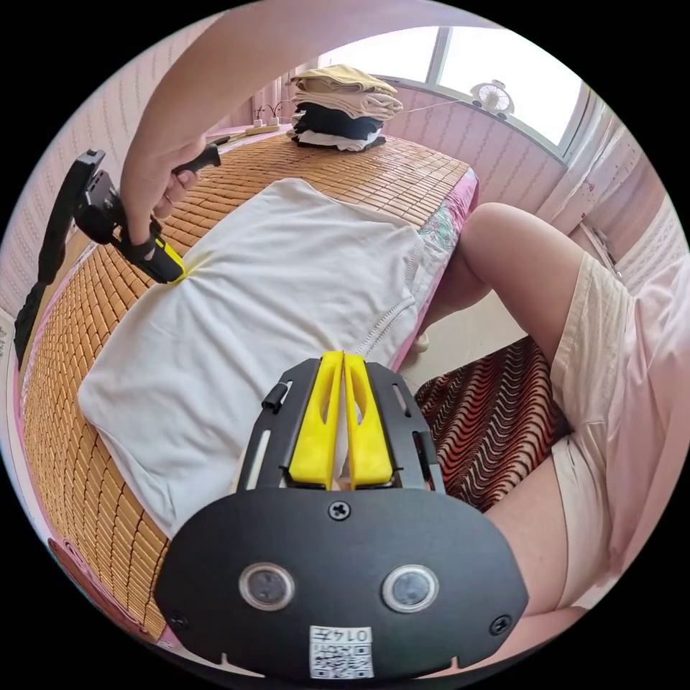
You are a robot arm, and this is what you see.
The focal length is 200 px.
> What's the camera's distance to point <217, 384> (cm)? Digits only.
17.9
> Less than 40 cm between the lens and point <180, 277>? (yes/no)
yes
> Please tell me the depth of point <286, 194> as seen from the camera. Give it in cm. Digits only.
27.7
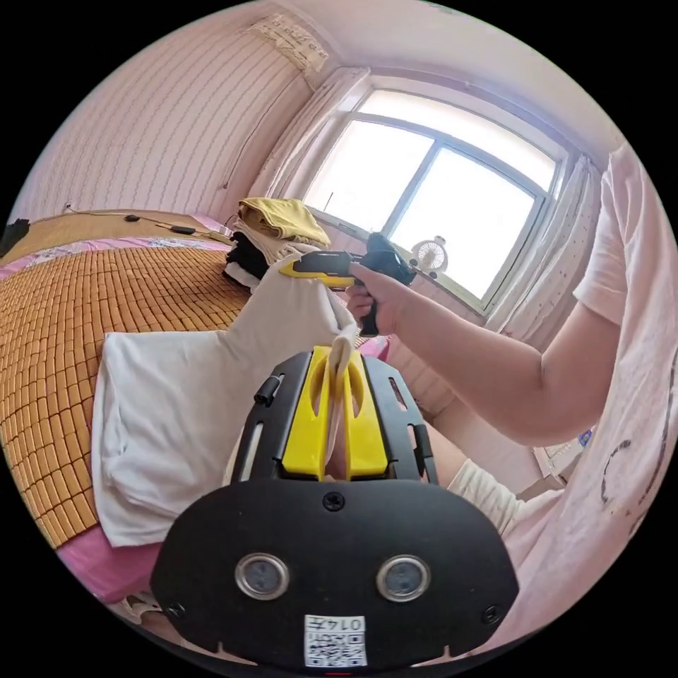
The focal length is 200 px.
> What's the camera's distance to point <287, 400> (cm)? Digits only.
8.2
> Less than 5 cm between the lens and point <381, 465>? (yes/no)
no
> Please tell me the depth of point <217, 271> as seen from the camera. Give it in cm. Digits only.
65.8
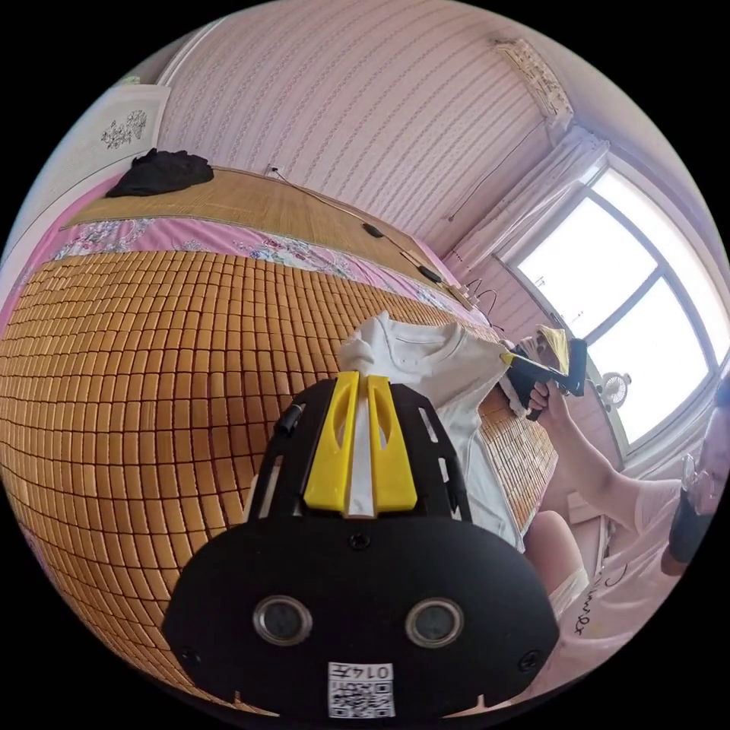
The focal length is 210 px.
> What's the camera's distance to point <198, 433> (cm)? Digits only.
21.7
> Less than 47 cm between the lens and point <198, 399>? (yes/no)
yes
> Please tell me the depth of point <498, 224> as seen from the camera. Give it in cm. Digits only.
149.7
